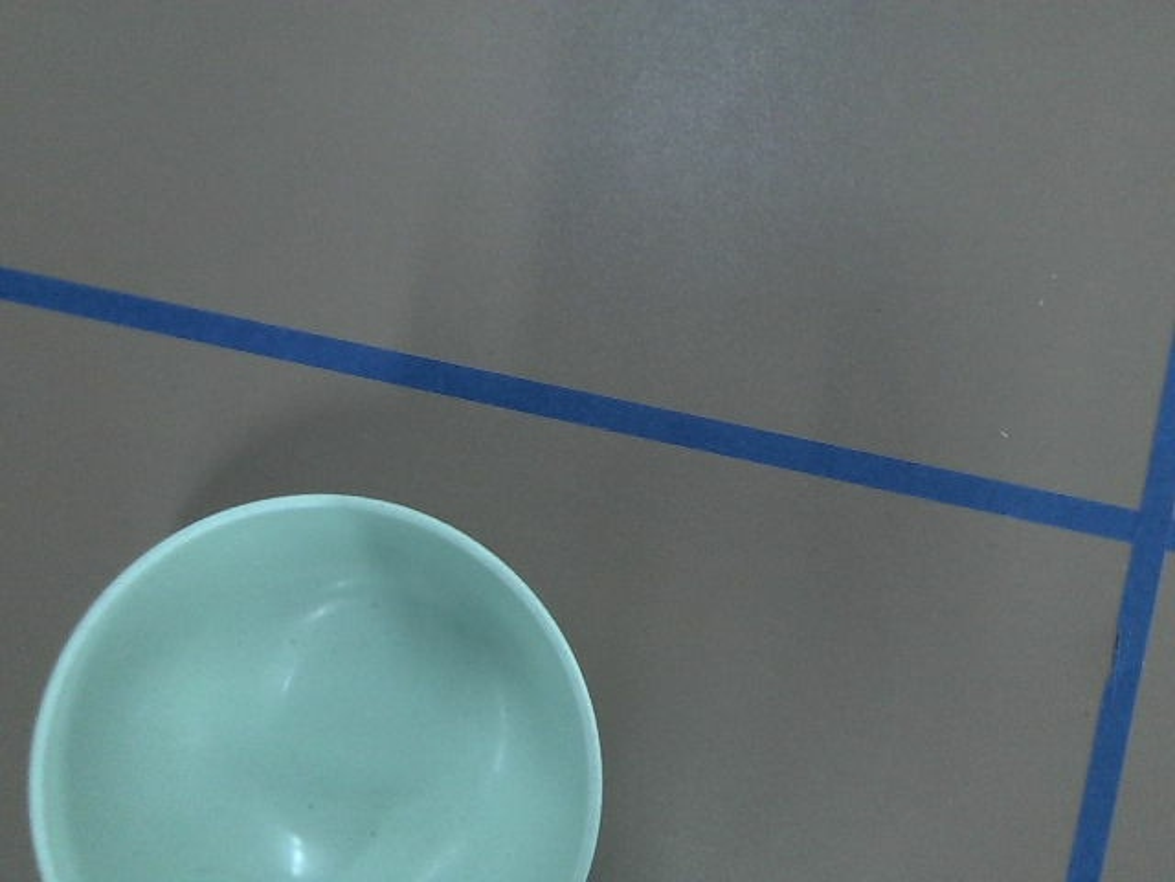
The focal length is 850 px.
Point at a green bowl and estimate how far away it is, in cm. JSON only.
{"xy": [316, 689], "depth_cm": 24.5}
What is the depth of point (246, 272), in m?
0.259
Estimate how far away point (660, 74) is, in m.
0.260
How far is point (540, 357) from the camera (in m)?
0.257
